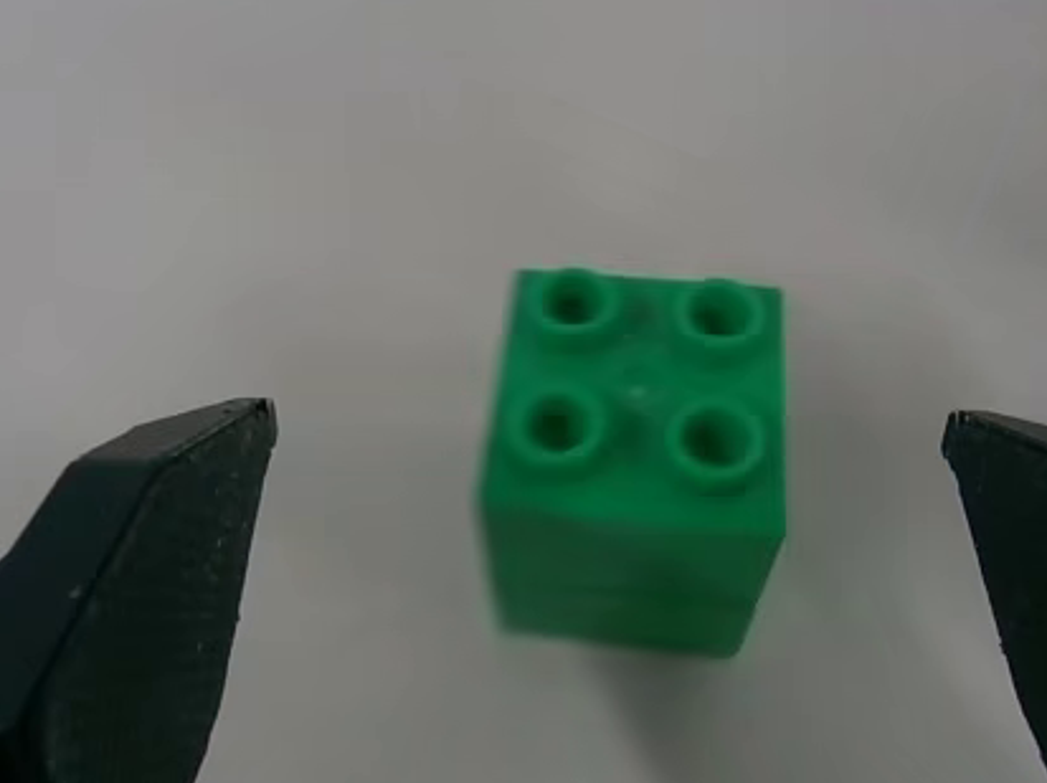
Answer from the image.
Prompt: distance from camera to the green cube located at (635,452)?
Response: Somewhere near 4 inches.

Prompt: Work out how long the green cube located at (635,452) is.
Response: 2 inches end to end.

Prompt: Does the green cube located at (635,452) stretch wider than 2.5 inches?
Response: nope

